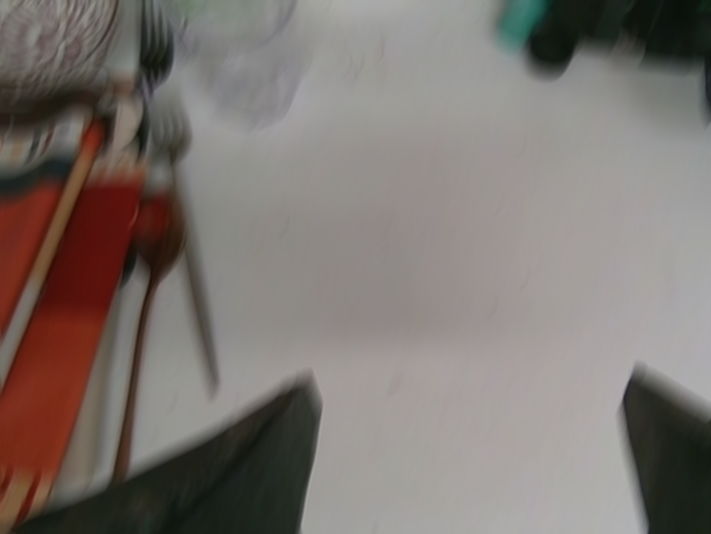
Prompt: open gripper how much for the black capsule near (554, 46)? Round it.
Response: The black capsule near (554, 46) is approximately 4cm in width.

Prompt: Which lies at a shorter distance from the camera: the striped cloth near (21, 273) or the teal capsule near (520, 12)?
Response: The nearer to the camera, of the striped cloth near (21, 273) and the teal capsule near (520, 12), is the striped cloth.

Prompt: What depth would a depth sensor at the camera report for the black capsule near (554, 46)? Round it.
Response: Relative to the camera, the black capsule near (554, 46) sits at a depth of 45cm.

